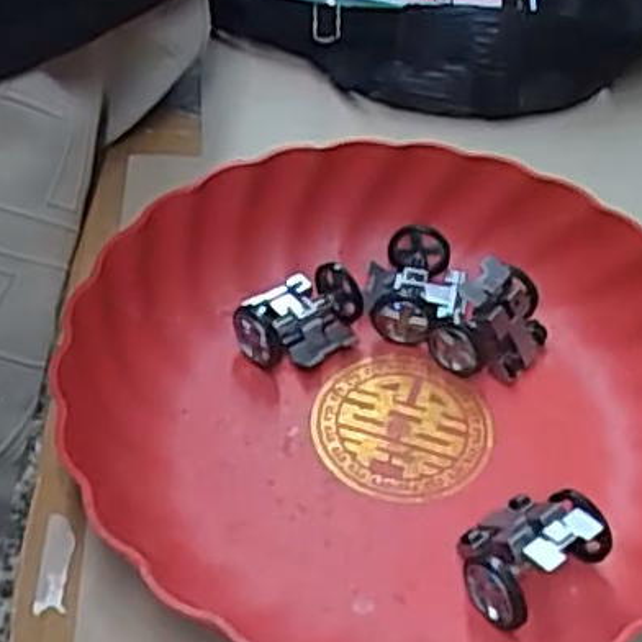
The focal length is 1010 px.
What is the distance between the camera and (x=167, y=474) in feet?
1.239

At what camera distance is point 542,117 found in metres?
0.556

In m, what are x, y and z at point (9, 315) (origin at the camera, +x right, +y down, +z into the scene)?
(-0.134, -0.003, 0.439)

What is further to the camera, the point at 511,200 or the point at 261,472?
the point at 511,200

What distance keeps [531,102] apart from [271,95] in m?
0.148

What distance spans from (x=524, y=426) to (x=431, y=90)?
0.724ft

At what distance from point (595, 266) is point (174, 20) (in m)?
0.224

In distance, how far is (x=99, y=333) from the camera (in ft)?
1.263

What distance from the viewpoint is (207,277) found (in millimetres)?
437

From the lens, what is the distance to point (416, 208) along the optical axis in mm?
462

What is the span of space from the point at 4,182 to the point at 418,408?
193mm

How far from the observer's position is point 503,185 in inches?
17.66

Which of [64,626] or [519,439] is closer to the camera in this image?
[64,626]

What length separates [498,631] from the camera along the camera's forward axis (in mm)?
339

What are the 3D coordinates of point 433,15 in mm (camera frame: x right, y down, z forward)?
(62, -169, 552)

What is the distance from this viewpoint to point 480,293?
409 mm

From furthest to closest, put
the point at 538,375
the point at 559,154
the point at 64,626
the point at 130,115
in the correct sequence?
the point at 559,154 > the point at 130,115 > the point at 538,375 > the point at 64,626

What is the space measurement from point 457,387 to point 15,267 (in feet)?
0.634

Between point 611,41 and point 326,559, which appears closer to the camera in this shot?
point 326,559

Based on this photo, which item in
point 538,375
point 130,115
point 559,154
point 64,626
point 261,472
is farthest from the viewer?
point 559,154

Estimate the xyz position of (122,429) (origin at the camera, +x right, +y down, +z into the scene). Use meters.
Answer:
(-0.075, 0.041, 0.383)

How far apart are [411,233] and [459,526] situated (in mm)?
137

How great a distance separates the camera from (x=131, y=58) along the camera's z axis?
484mm
